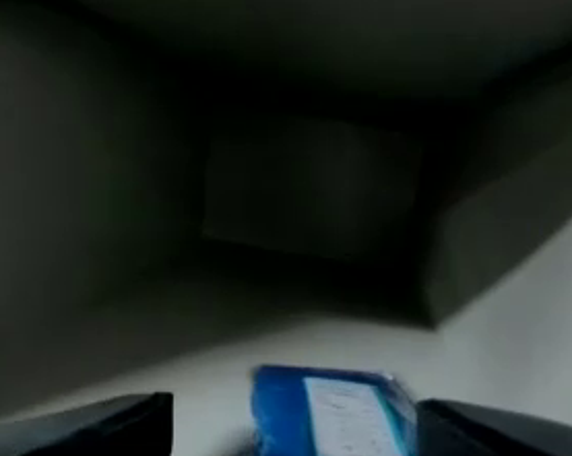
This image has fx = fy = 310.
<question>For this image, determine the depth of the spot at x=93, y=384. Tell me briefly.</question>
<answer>From the viewpoint of this photo, the spot at x=93, y=384 is 140 millimetres away.</answer>
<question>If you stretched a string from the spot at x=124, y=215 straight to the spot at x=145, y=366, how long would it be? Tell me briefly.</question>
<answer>A string stretched from the spot at x=124, y=215 to the spot at x=145, y=366 would measure 152 millimetres.</answer>
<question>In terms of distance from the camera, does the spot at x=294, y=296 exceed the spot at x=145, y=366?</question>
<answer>Yes.</answer>
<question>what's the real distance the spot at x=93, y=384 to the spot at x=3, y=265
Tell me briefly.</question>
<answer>As the crow flies, the spot at x=93, y=384 to the spot at x=3, y=265 is 88 millimetres.</answer>
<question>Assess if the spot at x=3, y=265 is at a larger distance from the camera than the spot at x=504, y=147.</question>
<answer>No.</answer>
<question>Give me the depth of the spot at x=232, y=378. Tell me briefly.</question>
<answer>The spot at x=232, y=378 appears at a camera distance of 169 millimetres.</answer>
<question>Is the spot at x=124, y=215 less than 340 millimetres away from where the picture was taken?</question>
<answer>Yes.</answer>
